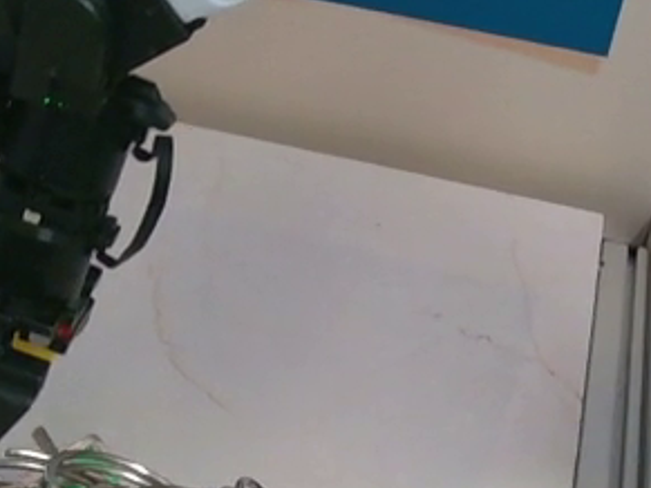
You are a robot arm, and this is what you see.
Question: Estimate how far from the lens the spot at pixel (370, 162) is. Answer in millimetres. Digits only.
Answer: 825

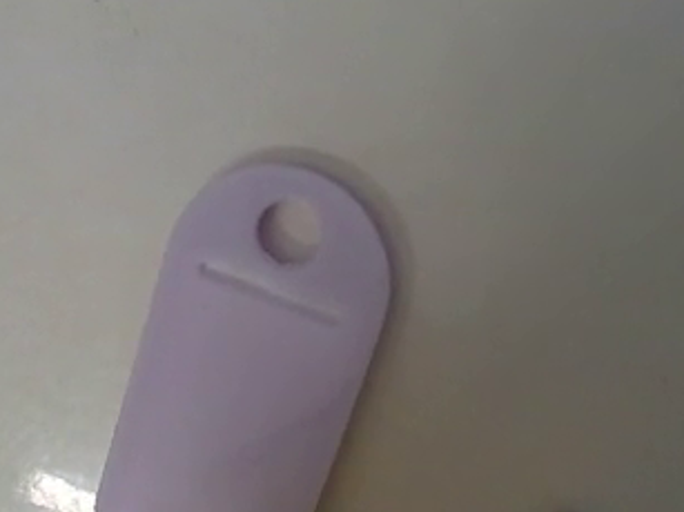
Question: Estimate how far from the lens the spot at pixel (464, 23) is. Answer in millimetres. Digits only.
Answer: 77

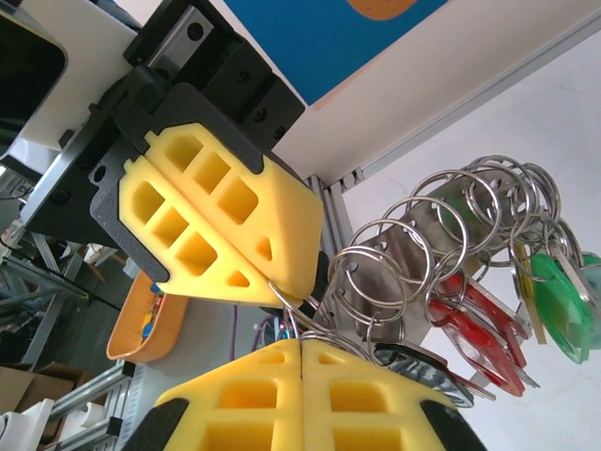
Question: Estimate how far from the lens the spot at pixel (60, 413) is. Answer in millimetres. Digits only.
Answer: 841

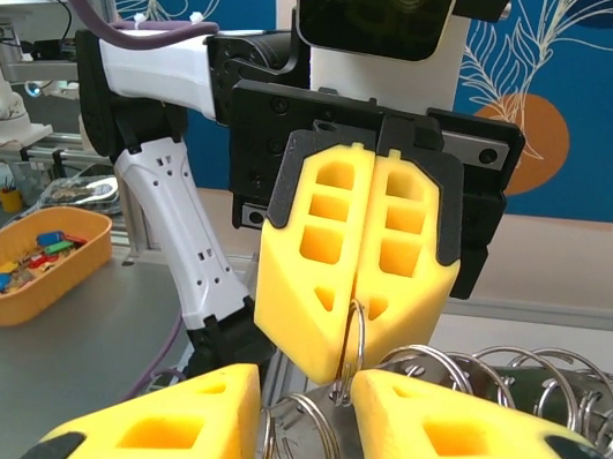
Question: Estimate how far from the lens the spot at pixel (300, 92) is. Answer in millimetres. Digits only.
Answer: 148

